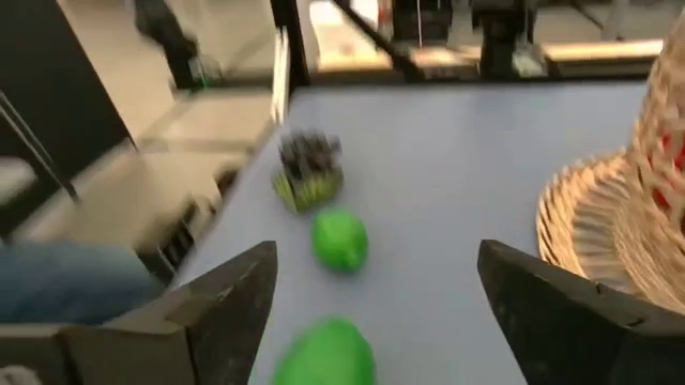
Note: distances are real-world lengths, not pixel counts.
| distance the spot at (332,367) to the spot at (379,97) | 48.9 cm. |
| distance the spot at (329,129) to the spot at (557,217) | 32.8 cm. |
| distance the spot at (534,201) to the spot at (320,30) | 207.9 cm. |
| sensor-to-spot at (534,201) distance | 36.9 cm. |
| estimated depth of the spot at (320,351) | 20.8 cm. |
| camera-to-spot at (329,129) distance | 53.5 cm. |
| depth gap the spot at (320,30) vs the spot at (557,217) | 180.0 cm. |
